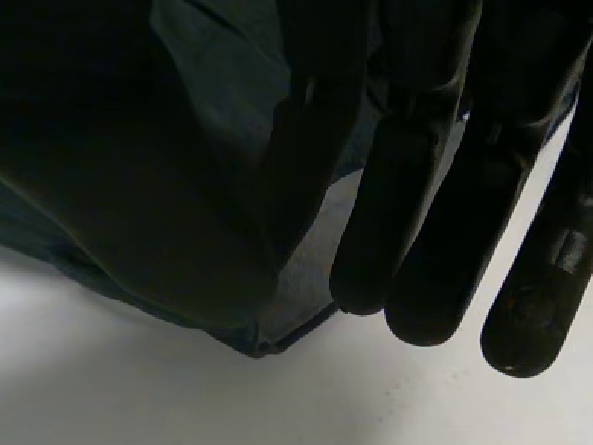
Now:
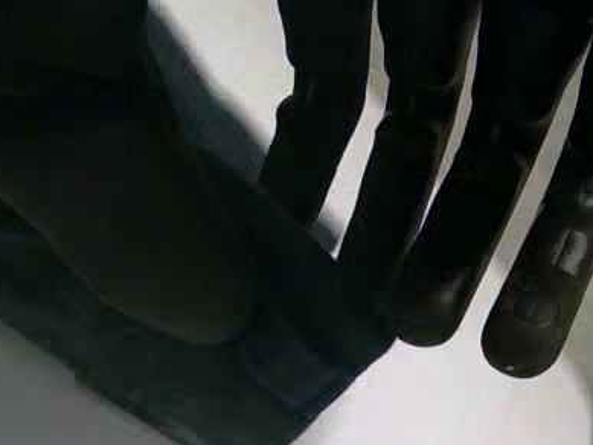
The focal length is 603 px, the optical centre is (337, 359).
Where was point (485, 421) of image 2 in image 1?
out of view
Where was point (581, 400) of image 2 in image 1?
out of view
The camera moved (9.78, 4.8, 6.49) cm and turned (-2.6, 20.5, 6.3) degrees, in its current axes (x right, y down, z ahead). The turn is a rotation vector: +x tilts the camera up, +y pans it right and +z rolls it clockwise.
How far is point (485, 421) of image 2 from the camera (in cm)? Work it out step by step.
Match in image 1: out of view, so can't triangulate
Depth by eye: about 43.1 cm
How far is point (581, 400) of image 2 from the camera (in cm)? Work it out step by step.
Match in image 1: out of view, so can't triangulate
Depth by eye: about 63.3 cm
